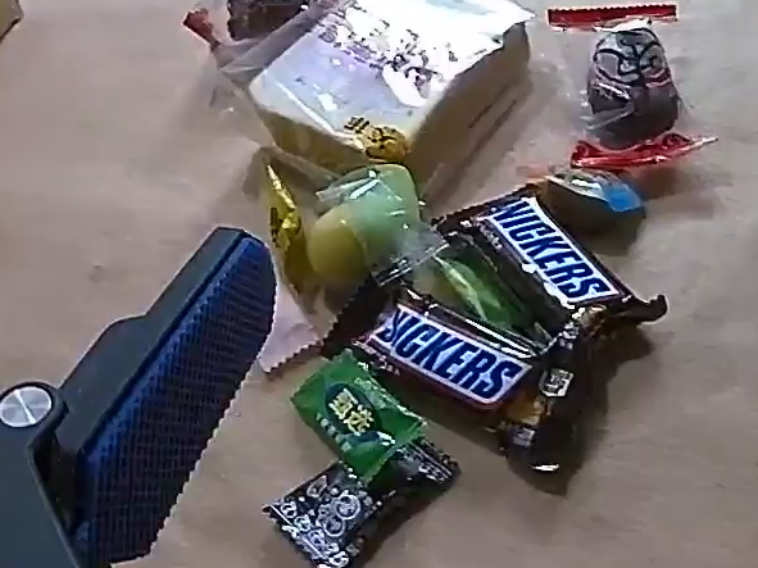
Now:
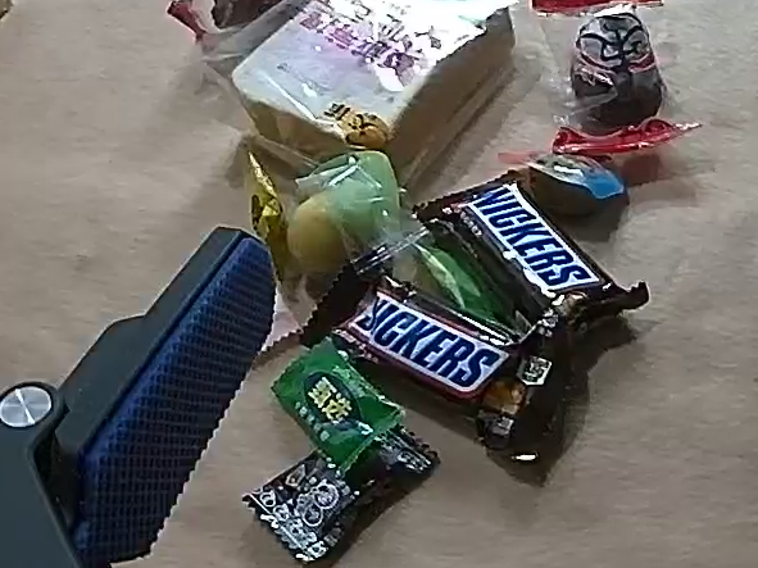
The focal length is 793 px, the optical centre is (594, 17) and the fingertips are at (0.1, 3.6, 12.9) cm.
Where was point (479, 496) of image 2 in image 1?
[499, 507]
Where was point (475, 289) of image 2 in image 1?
[495, 301]
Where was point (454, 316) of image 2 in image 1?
[474, 329]
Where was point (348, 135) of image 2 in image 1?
[367, 148]
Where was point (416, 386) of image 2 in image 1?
[437, 398]
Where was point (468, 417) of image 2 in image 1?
[489, 428]
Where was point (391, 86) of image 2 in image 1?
[410, 100]
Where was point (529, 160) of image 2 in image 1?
[547, 174]
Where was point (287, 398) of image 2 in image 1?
[307, 409]
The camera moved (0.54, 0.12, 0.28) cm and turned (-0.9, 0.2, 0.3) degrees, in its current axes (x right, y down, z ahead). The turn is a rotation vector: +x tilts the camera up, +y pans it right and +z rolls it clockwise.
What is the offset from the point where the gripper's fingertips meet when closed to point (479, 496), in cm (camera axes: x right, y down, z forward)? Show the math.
Same point in image 1: (499, 507)
Lens distortion: too large to triangulate
Depth ~ 18.7 cm
Right of the camera ~ -3.2 cm
Down from the camera ~ 13.2 cm
Offset = (right, down, depth) - fingertips = (-3.2, 13.2, 18.7) - (0.1, 3.6, 12.9) = (-3.3, 9.6, 5.8) cm
Is that point where the fingertips would close? no
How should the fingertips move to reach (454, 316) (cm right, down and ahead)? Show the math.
Same point in image 1: (474, 329)
Lens distortion: too large to triangulate
Depth ~ 21.3 cm
Right of the camera ~ -4.0 cm
Down from the camera ~ 8.6 cm
Offset = (right, down, depth) - fingertips = (-4.0, 8.6, 21.3) - (0.1, 3.6, 12.9) = (-4.1, 5.0, 8.4) cm
Is that point where the fingertips would close? no
